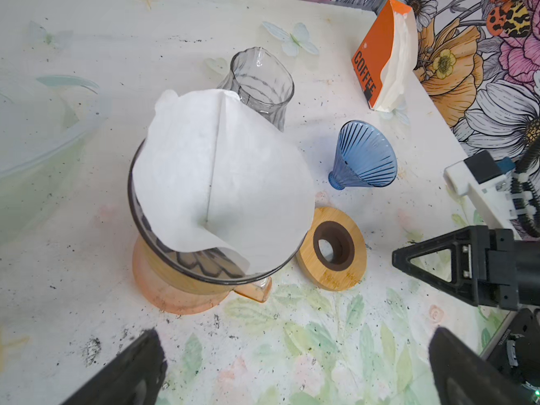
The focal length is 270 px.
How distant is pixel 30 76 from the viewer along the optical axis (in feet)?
1.049

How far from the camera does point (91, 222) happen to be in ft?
0.937

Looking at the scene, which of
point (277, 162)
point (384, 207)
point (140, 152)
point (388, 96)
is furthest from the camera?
point (388, 96)

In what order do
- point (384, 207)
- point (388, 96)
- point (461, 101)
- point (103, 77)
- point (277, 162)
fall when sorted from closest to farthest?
point (277, 162)
point (103, 77)
point (384, 207)
point (388, 96)
point (461, 101)

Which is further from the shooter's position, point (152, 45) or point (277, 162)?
point (152, 45)

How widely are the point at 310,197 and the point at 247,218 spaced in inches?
2.15

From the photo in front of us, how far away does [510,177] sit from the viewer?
0.839 feet

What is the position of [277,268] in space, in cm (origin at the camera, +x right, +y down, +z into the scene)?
(0.5, 3.4, 15.3)

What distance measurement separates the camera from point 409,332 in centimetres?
36.2

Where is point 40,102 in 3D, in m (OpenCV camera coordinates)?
(-0.240, -0.099, 0.313)

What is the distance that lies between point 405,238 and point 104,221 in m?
0.405

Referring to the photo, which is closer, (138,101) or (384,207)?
(138,101)

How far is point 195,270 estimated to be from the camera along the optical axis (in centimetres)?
14.6

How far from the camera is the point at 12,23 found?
1.102ft

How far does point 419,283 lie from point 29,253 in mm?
461

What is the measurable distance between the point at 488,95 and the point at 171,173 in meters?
0.743

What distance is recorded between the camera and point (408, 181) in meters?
0.483

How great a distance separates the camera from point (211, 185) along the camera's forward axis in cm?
21.7

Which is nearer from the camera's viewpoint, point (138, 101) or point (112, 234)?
point (112, 234)

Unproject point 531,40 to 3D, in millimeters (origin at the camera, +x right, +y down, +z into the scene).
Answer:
(542, -314, 500)

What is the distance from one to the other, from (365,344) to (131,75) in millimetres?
431

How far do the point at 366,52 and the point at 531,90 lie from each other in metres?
0.371

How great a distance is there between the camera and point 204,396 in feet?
0.863
